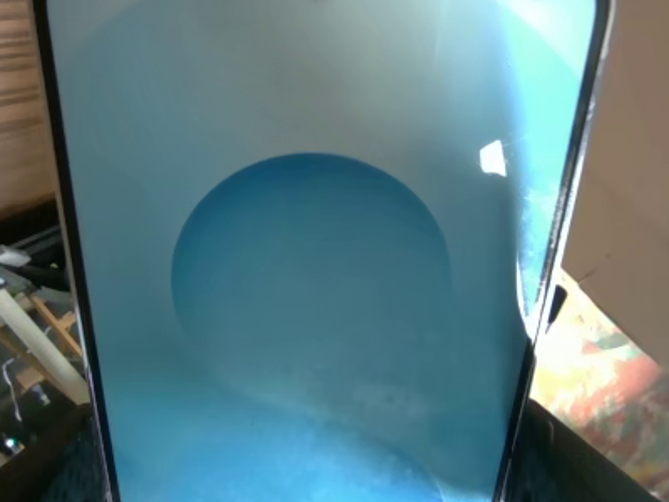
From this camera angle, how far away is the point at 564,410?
280.9cm

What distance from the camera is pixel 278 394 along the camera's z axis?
8.7cm

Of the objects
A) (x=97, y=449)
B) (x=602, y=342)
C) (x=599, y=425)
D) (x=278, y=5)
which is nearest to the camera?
(x=278, y=5)

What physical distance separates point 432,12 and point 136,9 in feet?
0.121

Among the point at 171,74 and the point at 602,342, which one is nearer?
the point at 171,74

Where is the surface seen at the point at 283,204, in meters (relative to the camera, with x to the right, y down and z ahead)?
(-0.007, -0.006, 0.076)

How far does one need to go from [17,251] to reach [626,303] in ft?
2.750

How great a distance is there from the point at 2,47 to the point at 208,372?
21.5cm

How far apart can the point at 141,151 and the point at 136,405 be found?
0.138ft

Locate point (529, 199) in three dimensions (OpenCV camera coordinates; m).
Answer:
(0.027, -0.007, 0.076)

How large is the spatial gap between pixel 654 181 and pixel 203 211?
82.3 centimetres

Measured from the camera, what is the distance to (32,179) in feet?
1.062

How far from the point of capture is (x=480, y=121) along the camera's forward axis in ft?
0.237

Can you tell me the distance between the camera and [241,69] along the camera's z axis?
2.73 inches

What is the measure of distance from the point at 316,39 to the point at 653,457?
125.22 inches

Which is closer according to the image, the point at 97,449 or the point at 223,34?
the point at 223,34

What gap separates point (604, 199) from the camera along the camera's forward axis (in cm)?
79.8

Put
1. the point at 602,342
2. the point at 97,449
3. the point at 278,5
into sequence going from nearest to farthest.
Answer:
the point at 278,5 < the point at 97,449 < the point at 602,342

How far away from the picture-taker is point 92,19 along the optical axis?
0.066m

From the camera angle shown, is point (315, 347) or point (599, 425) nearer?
point (315, 347)

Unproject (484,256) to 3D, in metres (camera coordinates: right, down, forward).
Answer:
(0.021, 0.001, 0.079)

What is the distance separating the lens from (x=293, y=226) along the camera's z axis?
7.7 cm

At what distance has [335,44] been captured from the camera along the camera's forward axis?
6.9cm
